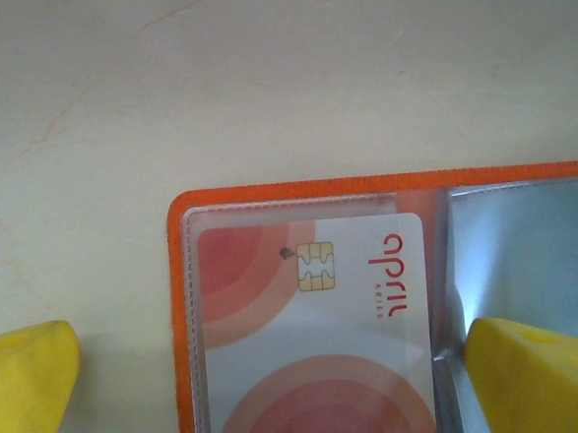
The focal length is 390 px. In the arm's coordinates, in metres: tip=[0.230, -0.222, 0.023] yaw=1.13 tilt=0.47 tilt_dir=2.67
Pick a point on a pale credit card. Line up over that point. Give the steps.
Pale credit card: pixel (312, 335)
Spot straight below the gripper: (269, 330)
Gap right in the image ≈ 0.012 m
Gap up in the image ≈ -0.001 m
Image right, in the arm's axes = (cos(yaw), sin(yaw)) = (cos(1.13), sin(1.13)) = (0.427, 0.904)
Image up, in the arm's axes = (-sin(yaw), cos(yaw)) = (-0.904, 0.427)
Move = gap right × image right + gap up × image up = 0.012 × (0.427, 0.904) + (-0.001) × (-0.904, 0.427) = (0.006, 0.010) m
New position = tip + move = (0.230, -0.222) + (0.006, 0.010) = (0.236, -0.212) m
Length of the move = √(0.006² + 0.010²) = 0.012 m
Lined up to begin with (within 0.02 m)? 0.012 < 0.02, so yes
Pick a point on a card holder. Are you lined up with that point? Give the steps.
Card holder: pixel (179, 286)
Spot straight below the gripper: (269, 330)
Gap right in the image ≈ -0.024 m
Gap up in the image ≈ 0.012 m
Image right, in the arm's axes = (cos(yaw), sin(yaw)) = (cos(1.13), sin(1.13)) = (0.427, 0.904)
Image up, in the arm's axes = (-sin(yaw), cos(yaw)) = (-0.904, 0.427)
Move = gap right × image right + gap up × image up = -0.024 × (0.427, 0.904) + 0.012 × (-0.904, 0.427) = (-0.021, -0.017) m
New position = tip + move = (0.230, -0.222) + (-0.021, -0.017) = (0.209, -0.239) m
Length of the move = √((-0.021)² + (-0.017)²) = 0.027 m
Lined up (within 0.02 m)? 0.027 ≥ 0.02, so no
